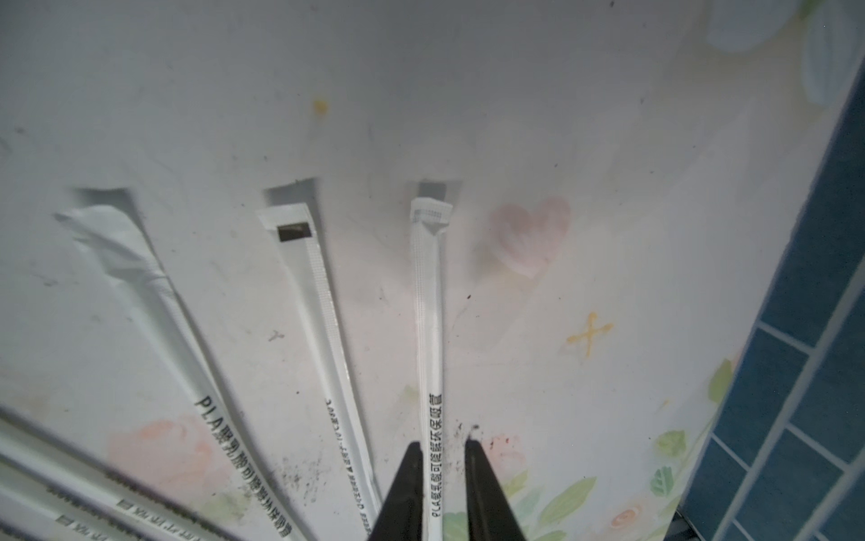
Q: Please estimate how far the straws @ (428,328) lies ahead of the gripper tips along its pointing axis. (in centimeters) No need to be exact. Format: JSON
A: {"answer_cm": 5}
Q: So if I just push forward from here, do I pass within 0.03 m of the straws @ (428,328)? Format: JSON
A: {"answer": true}
